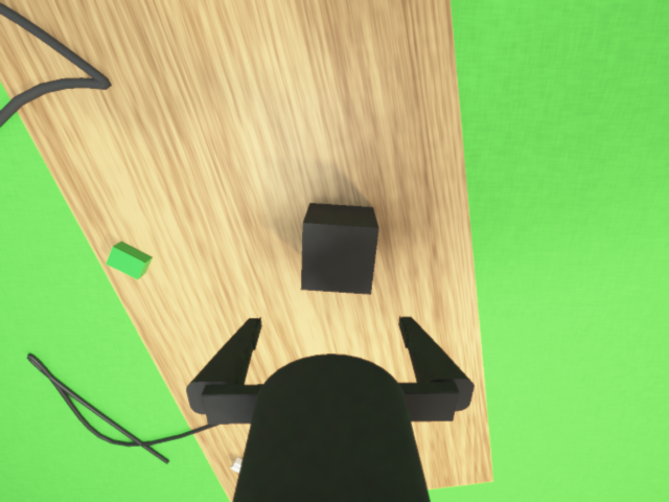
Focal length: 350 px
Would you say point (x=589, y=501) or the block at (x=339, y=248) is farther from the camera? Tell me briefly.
Point (x=589, y=501) is more distant.
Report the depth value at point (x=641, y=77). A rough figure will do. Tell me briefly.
236mm or so.
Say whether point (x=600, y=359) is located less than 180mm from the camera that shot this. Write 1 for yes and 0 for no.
0
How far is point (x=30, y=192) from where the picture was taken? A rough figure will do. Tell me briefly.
Depth: 279mm.
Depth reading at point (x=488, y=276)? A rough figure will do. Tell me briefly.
It's 298mm away.
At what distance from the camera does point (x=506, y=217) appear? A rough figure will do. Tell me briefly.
Around 277mm.
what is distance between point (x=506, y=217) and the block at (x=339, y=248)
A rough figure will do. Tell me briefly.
Just about 143mm.
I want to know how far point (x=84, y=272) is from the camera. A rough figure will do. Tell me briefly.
Maybe 306mm.
